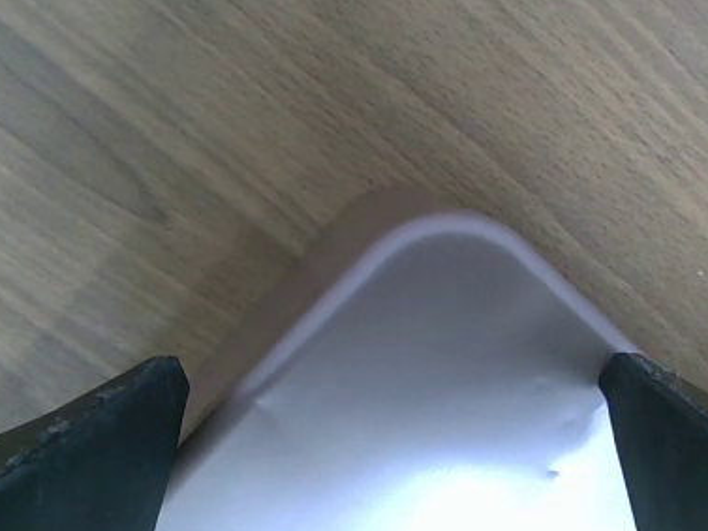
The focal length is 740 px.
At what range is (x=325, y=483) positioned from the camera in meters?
0.148

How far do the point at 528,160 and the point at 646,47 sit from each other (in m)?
0.046

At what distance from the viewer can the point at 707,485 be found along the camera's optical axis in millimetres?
100

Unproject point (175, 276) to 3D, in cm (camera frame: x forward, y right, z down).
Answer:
(20.1, -4.8, 0.3)

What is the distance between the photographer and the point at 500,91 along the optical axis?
20.2 cm

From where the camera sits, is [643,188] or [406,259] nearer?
[406,259]

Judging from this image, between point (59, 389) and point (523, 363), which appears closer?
point (523, 363)

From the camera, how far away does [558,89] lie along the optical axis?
0.204 m

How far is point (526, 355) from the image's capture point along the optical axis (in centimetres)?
14.5

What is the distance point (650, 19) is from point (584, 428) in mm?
121

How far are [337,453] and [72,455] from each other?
5.7 cm

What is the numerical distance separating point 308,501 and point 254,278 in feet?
0.239

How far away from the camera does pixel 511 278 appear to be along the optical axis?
14.1 cm

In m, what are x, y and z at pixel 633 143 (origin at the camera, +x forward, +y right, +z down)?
(0.210, 0.082, -0.036)

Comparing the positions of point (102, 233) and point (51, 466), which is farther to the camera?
point (102, 233)

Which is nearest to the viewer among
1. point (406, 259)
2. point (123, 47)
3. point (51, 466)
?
point (51, 466)

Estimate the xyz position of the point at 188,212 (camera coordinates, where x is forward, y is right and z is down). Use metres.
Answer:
(0.198, -0.043, -0.014)

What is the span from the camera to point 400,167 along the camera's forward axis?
202 millimetres

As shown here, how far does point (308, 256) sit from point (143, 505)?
0.084 meters

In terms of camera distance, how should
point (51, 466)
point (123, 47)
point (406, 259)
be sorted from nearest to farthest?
point (51, 466) → point (406, 259) → point (123, 47)

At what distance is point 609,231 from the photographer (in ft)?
0.702

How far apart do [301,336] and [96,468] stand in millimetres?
45

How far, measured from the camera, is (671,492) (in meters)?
0.113
